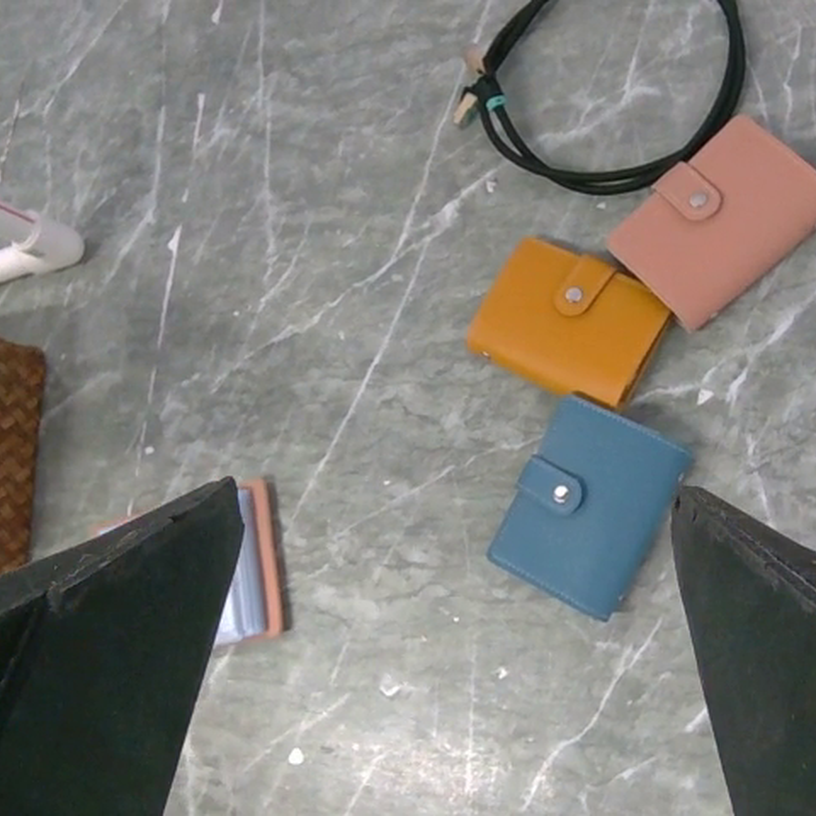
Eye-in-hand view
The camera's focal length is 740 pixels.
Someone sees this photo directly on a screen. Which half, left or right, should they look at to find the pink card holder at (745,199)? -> Right
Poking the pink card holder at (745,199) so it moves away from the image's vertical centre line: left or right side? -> Left
